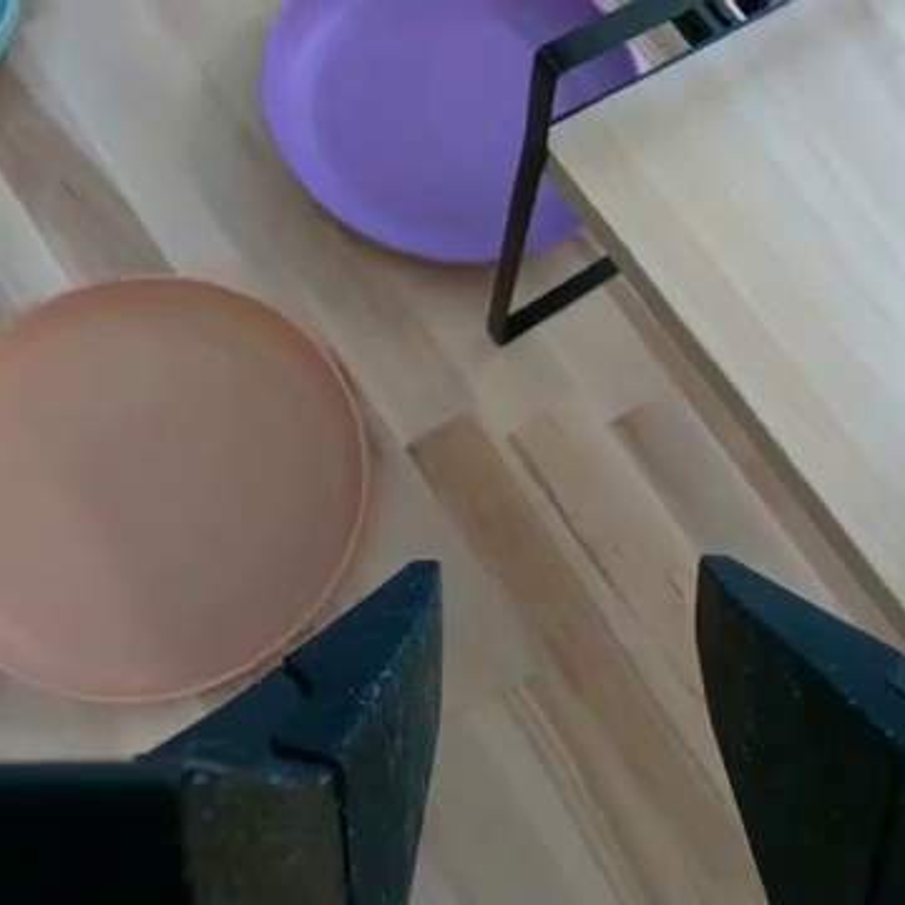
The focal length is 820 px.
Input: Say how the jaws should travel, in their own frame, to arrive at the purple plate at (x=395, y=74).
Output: Left: 66 millimetres / up: 94 millimetres / forward: 389 millimetres
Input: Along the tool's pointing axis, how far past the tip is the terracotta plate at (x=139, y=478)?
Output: 240 millimetres
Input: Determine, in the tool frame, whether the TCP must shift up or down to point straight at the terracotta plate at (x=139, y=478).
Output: Down
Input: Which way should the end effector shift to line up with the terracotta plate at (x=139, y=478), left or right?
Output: Left
